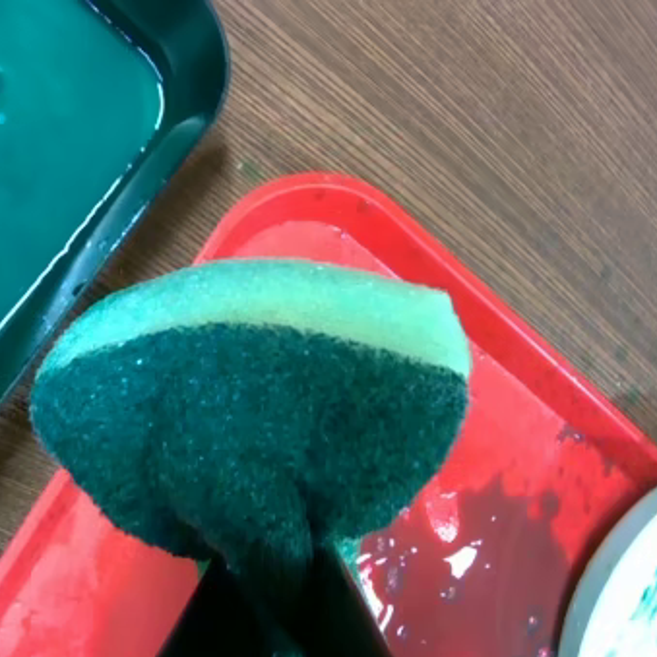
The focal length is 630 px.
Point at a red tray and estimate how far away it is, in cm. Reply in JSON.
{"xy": [469, 568], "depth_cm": 27.5}
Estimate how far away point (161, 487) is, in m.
0.078
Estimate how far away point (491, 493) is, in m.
0.276
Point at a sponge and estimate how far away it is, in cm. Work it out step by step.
Position in the image: (250, 396)
Endpoints: (75, 324), (394, 516)
Size in pixels = √((394 − 75)² + (516 − 324)²) = 372 px
True size ≈ 4.7 cm
Depth = focal length × true size ÷ size in pixels = 630 × 4.7 ÷ 372 = 8.0 cm
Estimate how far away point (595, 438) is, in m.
0.296
